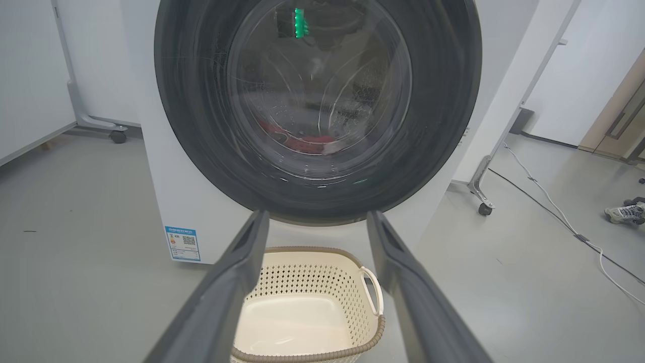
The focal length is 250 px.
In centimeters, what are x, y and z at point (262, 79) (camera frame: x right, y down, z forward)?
(-10.1, -19.7, 40.7)

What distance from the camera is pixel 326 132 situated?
0.489 meters

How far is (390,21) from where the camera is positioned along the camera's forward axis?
34.4 centimetres

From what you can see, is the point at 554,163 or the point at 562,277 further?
the point at 554,163

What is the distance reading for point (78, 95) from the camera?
0.957 meters

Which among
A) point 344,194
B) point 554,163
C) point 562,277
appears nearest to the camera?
point 344,194

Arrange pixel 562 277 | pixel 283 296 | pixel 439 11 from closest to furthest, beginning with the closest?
pixel 439 11
pixel 283 296
pixel 562 277

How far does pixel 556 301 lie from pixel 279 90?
1.022 m

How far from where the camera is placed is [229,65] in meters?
0.369

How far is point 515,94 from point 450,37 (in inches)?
34.97

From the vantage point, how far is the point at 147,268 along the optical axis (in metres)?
0.576

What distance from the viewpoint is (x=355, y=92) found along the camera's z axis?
43.3 cm

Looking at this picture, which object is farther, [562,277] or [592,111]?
[592,111]

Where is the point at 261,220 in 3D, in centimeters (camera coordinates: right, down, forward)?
(-2.3, 0.9, 9.2)

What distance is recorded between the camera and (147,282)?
54.9 cm

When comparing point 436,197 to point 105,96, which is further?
point 105,96

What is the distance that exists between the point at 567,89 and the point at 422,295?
145.22 inches

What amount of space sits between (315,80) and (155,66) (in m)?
0.238

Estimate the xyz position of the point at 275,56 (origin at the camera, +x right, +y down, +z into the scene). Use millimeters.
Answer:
(-75, -226, 388)

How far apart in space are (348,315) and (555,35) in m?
1.182

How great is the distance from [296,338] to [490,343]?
0.473 m

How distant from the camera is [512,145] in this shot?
2.314 meters

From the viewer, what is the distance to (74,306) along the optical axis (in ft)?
1.546
